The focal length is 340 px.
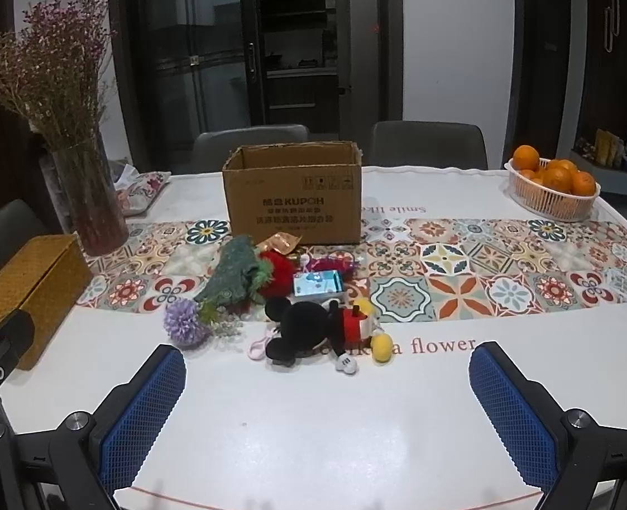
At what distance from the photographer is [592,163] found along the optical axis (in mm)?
1944

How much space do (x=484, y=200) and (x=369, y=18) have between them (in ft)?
4.549

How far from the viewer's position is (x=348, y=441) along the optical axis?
0.323m

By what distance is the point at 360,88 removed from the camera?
175.8 cm

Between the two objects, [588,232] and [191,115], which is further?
[191,115]

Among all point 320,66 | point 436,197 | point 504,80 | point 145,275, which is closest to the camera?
point 145,275

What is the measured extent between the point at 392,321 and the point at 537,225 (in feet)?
1.478

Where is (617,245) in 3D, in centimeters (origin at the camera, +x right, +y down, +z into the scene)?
(68.5, -1.6, 55.3)

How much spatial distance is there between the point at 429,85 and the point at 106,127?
185.4 centimetres

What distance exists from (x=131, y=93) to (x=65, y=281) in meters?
1.617

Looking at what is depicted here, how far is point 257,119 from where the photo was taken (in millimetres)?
1751

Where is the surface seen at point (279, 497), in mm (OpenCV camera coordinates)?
(-35, 235, 274)

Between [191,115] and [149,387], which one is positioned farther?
[191,115]

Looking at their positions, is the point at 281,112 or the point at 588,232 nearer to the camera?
the point at 588,232

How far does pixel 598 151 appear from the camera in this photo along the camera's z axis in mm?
1925

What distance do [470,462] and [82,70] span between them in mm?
821

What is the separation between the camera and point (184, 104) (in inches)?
69.01

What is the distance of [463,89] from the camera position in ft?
4.848

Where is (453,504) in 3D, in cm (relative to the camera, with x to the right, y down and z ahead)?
(13.1, 24.2, 24.7)

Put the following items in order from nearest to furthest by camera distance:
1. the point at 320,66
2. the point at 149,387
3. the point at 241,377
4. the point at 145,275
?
the point at 149,387, the point at 241,377, the point at 145,275, the point at 320,66

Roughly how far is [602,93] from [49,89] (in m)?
3.399

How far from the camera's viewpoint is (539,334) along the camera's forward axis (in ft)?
1.334

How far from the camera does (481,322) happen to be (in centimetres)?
44.2
